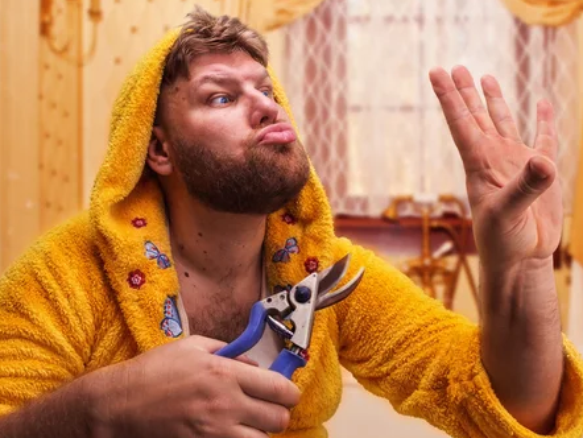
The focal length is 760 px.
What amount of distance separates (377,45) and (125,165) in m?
2.14

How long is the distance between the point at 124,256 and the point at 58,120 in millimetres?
2207

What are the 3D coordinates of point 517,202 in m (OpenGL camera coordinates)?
(0.23, 0.02, -0.77)

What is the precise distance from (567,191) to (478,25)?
0.74 meters

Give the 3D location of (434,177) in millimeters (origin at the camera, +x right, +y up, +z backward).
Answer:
(562, 163, -2963)

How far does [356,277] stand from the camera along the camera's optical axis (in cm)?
78

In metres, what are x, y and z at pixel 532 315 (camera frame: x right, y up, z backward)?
(0.27, -0.11, -0.83)

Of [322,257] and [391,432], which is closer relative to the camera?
[322,257]

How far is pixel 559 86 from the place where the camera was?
289cm

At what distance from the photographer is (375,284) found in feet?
3.39

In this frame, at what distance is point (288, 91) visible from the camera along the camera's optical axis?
3.05 meters

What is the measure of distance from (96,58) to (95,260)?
237 centimetres

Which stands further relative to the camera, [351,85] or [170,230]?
[351,85]

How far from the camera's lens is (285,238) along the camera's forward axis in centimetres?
107

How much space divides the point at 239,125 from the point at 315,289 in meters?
0.27

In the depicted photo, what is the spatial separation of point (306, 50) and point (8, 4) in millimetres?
1116

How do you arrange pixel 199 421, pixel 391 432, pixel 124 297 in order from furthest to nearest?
pixel 391 432
pixel 124 297
pixel 199 421

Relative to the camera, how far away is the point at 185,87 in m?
0.99

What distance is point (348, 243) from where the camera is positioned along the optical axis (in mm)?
1117

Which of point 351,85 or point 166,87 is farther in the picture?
point 351,85

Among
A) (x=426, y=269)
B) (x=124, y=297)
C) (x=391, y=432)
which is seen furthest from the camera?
(x=426, y=269)

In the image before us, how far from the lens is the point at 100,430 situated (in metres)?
0.72

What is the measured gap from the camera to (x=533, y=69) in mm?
2904
